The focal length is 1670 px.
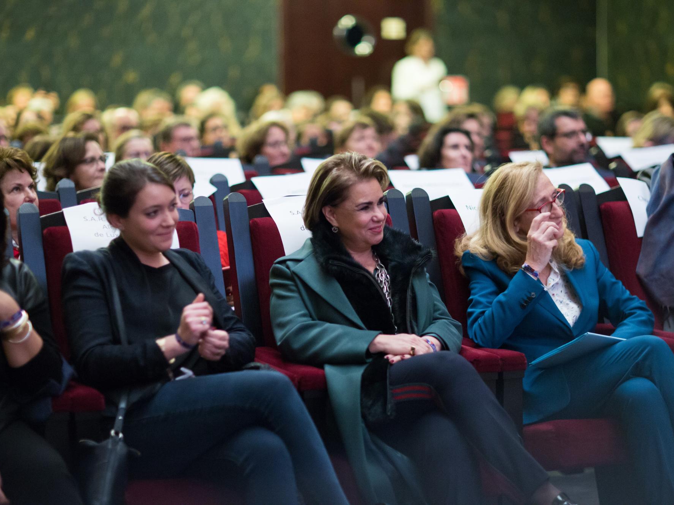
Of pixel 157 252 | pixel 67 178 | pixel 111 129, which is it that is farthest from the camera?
pixel 111 129

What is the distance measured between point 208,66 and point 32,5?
105 inches

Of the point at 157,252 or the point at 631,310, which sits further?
the point at 631,310

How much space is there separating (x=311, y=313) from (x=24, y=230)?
78 centimetres

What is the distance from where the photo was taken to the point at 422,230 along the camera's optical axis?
204 inches

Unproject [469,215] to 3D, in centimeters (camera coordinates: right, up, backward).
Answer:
(42, 12, -533)

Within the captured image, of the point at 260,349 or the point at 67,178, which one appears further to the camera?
the point at 67,178

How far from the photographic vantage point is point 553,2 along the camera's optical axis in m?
24.0

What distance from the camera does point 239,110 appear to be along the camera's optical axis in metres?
22.4

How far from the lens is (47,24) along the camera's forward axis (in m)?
20.5

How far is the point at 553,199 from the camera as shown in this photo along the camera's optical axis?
4863 millimetres

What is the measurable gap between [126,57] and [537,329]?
17.0 meters

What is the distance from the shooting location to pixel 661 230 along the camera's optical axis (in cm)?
555

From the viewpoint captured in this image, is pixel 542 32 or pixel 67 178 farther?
pixel 542 32

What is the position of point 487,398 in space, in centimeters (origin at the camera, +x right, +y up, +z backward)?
(36, -35, -396)

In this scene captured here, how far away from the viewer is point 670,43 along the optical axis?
20.9 m

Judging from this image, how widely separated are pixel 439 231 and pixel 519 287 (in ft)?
2.12

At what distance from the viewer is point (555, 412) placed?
14.5 ft

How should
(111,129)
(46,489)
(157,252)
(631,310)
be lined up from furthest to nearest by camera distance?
1. (111,129)
2. (631,310)
3. (157,252)
4. (46,489)

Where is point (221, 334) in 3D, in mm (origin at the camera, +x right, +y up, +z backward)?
(-266, -189, -3840)

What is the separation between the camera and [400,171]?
282 inches

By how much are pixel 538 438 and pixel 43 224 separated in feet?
4.65

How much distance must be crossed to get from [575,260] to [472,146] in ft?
13.8
